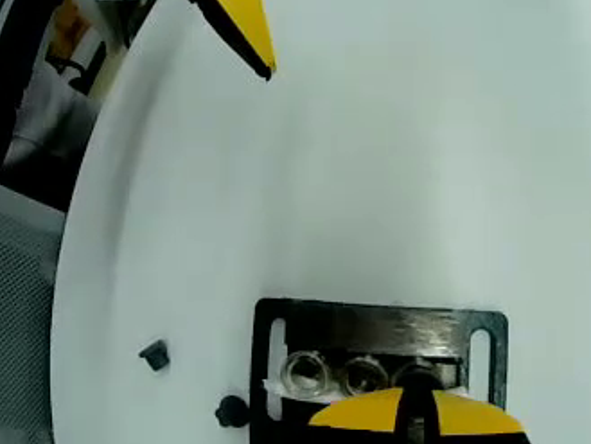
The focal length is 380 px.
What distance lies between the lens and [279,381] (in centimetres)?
15.9

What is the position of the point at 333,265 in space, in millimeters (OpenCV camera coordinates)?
(21, 24, 209)

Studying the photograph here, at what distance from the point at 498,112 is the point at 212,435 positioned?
268 mm

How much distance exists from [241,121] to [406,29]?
0.135 m

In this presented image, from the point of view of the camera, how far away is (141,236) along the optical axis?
247 mm

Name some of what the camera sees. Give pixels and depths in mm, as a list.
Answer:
- stopper (153, 356): 210 mm
- vise (379, 333): 151 mm

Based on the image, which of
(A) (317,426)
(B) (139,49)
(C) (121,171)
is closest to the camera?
(A) (317,426)

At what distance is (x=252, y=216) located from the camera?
229mm

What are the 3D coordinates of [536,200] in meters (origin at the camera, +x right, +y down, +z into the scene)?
(0.139, -0.012, 0.189)

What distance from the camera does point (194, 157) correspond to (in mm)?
253

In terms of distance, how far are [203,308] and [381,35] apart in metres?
0.219

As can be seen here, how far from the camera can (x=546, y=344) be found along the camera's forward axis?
167mm

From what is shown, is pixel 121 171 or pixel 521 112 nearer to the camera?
pixel 521 112

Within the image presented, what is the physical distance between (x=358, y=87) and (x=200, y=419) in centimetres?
23.1

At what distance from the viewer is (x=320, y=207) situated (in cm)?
22.0

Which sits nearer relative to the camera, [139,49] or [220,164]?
[220,164]

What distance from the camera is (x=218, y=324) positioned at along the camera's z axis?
0.710 ft

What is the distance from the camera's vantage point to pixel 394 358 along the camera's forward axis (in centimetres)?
14.6
